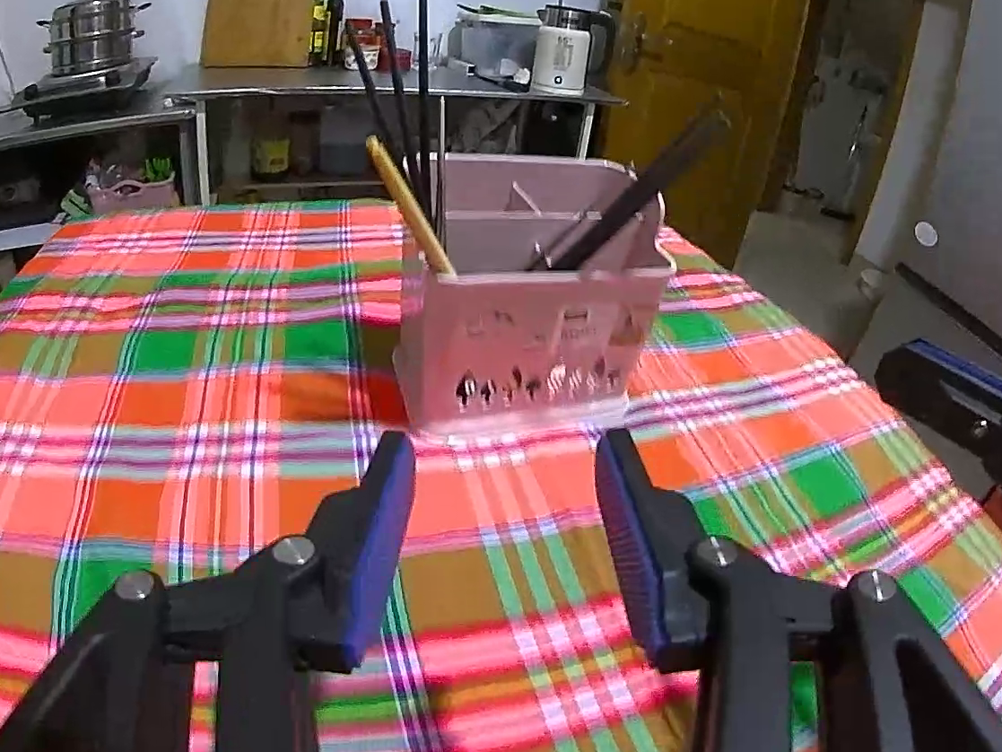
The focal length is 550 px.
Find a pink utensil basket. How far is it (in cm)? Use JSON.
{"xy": [501, 348], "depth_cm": 29.5}
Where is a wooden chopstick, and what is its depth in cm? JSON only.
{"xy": [382, 161], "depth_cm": 22.5}
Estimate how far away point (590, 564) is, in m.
0.250
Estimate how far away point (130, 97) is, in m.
1.004
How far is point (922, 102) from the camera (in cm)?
208.4
